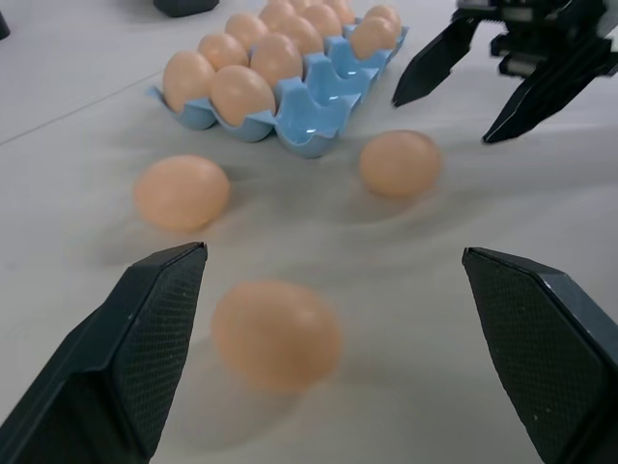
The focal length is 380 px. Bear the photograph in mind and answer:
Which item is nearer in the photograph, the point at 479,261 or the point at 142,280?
the point at 142,280

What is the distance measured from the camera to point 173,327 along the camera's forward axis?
77 mm

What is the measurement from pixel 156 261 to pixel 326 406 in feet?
0.296

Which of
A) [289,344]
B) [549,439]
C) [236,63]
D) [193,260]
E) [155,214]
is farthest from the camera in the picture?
[236,63]

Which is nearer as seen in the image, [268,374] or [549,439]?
[549,439]

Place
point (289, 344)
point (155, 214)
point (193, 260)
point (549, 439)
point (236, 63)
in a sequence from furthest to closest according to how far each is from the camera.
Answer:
point (236, 63)
point (155, 214)
point (289, 344)
point (193, 260)
point (549, 439)

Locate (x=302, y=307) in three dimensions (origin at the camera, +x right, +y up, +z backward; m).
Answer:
(-0.002, -0.026, -0.132)

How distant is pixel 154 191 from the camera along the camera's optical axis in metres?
0.182

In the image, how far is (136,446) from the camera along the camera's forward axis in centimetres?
6.4

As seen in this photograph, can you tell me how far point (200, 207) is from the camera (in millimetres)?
190

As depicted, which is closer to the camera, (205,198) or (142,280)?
(142,280)

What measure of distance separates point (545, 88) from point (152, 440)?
0.215 m

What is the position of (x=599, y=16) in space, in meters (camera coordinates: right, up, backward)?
(0.150, 0.111, -0.192)

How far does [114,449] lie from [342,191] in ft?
0.623

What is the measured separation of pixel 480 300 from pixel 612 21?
0.641ft

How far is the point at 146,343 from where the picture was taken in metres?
0.066

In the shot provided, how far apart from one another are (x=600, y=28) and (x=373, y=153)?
13.0 centimetres

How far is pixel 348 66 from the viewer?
1.065 feet

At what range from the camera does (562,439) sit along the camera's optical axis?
64 millimetres

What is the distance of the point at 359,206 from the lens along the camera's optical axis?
0.731 feet

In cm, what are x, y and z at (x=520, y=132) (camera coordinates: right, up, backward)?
(10.9, 5.1, -19.2)

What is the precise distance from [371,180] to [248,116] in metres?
0.087

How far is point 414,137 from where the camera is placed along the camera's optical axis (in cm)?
21.7
